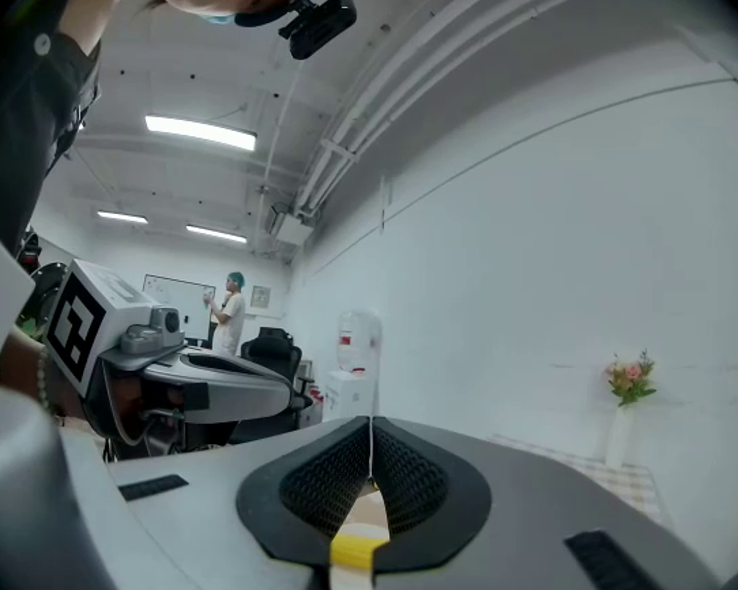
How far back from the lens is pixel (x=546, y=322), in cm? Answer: approx. 61.6 centimeters
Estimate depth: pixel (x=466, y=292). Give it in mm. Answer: approx. 962 millimeters
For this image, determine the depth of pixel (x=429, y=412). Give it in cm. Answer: approx. 98.1 centimeters
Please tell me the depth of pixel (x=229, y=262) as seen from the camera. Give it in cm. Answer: approx. 456.6 centimeters
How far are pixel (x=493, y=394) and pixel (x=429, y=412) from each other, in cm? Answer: approx. 39.2 centimeters
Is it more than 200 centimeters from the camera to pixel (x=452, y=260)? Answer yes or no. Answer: no
